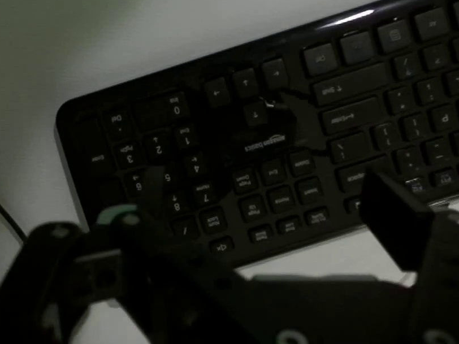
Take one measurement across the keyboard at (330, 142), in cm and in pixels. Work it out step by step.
Physical span ≈ 13.4 cm
Edges: (294, 28), (358, 227)
Apparent span = √((358 - 294)² + (227 - 28)²) = 209 px
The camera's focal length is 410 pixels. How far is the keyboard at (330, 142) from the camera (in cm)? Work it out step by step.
Distance = focal length × physical span / apparent span = 410 × 13.4 / 209 = 26.3 cm
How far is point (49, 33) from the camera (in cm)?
26.3
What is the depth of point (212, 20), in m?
0.265
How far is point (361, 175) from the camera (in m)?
0.261
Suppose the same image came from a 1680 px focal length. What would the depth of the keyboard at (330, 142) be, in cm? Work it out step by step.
Distance = focal length × physical span / apparent span = 1680 × 13.4 / 209 = 107.7 cm
